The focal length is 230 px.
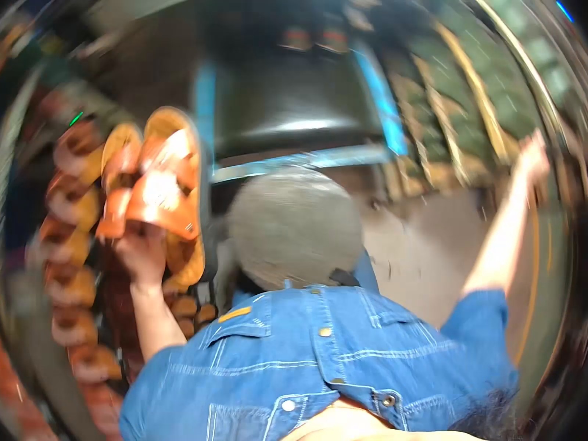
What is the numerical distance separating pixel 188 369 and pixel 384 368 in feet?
0.715

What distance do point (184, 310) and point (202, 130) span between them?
0.720m

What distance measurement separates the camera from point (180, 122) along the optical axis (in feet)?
0.883

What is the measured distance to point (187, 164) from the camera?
0.277m

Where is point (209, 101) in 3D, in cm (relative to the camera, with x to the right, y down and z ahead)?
(-25.7, -36.7, 59.4)

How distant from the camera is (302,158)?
0.641m

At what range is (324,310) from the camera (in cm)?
28.8

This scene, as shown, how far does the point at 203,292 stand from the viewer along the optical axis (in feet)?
4.096

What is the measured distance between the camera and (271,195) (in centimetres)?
60.7

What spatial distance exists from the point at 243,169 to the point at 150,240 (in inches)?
15.90

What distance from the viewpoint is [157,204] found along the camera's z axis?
0.234 metres

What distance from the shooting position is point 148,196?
0.232 meters

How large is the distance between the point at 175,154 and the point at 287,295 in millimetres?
257

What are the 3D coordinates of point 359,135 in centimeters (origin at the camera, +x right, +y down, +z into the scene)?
(19.9, -25.2, 62.5)

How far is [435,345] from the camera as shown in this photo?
202 mm

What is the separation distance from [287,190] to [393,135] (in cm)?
36.3

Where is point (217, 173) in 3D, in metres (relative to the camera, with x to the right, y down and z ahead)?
(-0.221, -0.135, 0.619)

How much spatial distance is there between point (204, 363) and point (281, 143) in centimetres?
57.2
